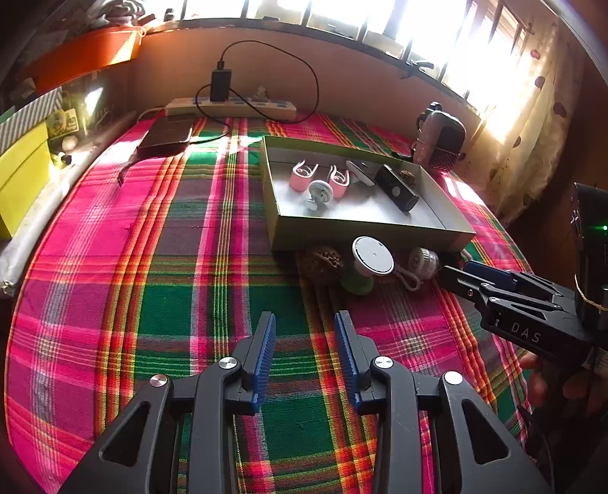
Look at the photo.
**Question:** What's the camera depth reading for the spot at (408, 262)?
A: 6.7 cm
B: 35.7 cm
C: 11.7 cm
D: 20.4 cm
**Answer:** D: 20.4 cm

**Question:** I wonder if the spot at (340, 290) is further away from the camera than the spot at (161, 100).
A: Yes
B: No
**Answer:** B: No

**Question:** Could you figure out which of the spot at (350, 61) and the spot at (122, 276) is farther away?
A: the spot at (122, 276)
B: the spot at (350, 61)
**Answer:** B: the spot at (350, 61)

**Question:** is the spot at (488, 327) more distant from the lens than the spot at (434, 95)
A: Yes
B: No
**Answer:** B: No

